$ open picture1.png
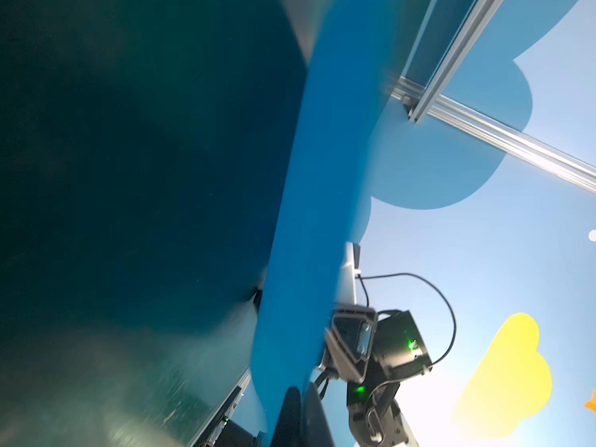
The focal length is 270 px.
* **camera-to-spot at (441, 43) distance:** 51.8 cm
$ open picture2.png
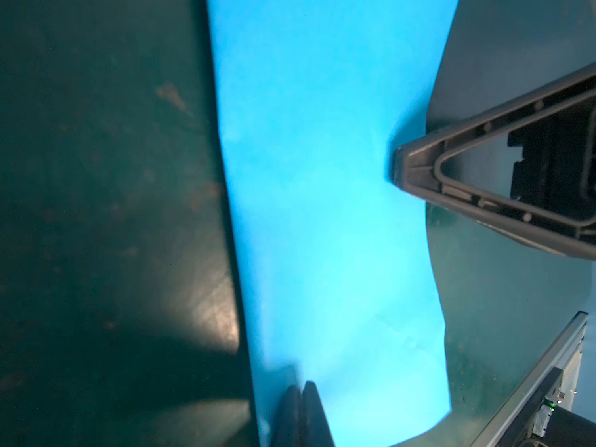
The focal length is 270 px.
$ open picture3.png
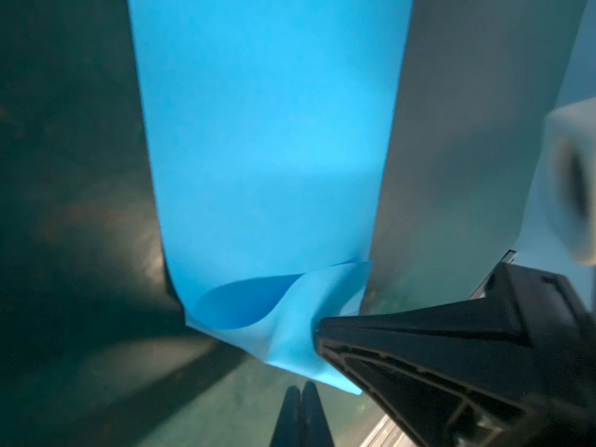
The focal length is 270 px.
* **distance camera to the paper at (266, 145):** 8.3 cm
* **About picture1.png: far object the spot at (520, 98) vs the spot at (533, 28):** The spot at (520, 98)
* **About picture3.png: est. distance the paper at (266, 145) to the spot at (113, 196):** 4.2 cm
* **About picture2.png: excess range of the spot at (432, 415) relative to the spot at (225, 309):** 7.1 cm
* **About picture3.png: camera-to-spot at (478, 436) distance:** 9.0 cm
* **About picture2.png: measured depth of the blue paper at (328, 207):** 9.2 cm
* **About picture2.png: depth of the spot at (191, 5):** 6.3 cm
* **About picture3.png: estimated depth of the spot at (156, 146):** 6.4 cm
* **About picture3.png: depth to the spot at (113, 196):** 6.2 cm
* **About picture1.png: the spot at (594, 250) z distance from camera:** 56.1 cm
